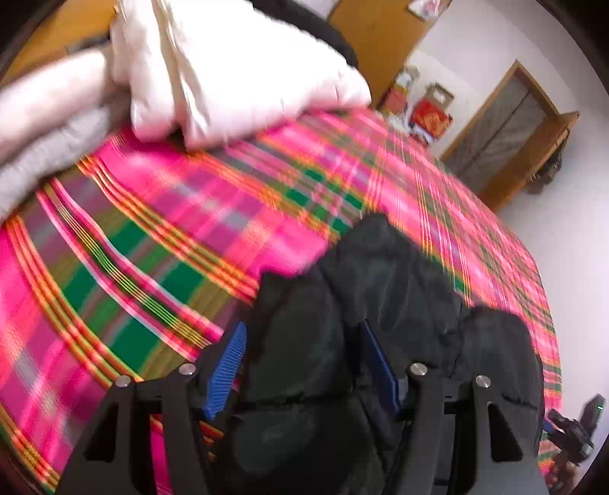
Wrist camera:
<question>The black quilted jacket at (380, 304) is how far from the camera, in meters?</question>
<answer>Roughly 0.145 m from the viewpoint.</answer>
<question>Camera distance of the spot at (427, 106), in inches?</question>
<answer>Approximately 69.9 in.</answer>
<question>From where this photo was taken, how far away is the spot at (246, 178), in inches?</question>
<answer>It's 11.9 in away.</answer>
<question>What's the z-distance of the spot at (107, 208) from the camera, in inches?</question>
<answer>Close to 7.4 in.</answer>
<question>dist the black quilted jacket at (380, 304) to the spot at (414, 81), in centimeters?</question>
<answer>About 271.5 cm, straight-line.</answer>
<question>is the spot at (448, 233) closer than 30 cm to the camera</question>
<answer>no</answer>
